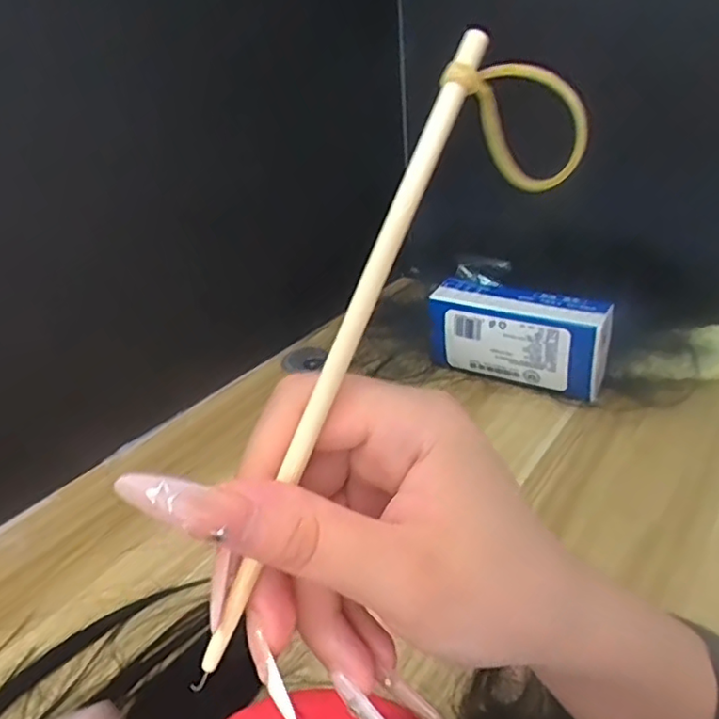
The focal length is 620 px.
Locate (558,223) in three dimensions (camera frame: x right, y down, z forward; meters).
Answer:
(0.231, -0.158, 0.719)

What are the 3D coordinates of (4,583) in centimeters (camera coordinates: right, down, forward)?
(-27.5, 17.4, 48.0)

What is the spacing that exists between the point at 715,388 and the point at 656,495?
0.140 metres

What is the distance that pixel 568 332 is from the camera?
0.595 metres

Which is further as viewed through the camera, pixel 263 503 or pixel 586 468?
pixel 586 468

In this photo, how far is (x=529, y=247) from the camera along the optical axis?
79.8 cm

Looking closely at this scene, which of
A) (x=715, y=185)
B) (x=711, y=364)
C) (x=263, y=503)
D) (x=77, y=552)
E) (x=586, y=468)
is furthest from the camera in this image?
(x=711, y=364)

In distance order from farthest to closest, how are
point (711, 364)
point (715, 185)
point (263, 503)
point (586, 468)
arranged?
1. point (711, 364)
2. point (586, 468)
3. point (715, 185)
4. point (263, 503)

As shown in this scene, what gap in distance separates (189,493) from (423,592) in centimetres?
6.3

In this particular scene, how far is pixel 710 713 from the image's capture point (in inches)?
8.61

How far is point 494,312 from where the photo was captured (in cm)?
63.3

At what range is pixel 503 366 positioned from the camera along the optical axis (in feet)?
2.130

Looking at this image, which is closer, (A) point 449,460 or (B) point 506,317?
(A) point 449,460

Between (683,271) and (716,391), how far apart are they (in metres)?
0.129

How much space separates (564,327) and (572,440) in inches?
4.24

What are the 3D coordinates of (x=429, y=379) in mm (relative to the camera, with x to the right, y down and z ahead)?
(78, 23, 694)

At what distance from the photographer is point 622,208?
0.582 meters

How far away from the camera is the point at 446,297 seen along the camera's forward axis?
2.165ft

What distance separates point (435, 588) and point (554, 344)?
0.489 metres

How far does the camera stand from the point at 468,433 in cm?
17.0

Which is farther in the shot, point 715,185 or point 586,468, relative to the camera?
point 586,468

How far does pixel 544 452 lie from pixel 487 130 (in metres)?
0.421

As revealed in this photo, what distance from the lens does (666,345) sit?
0.654 metres
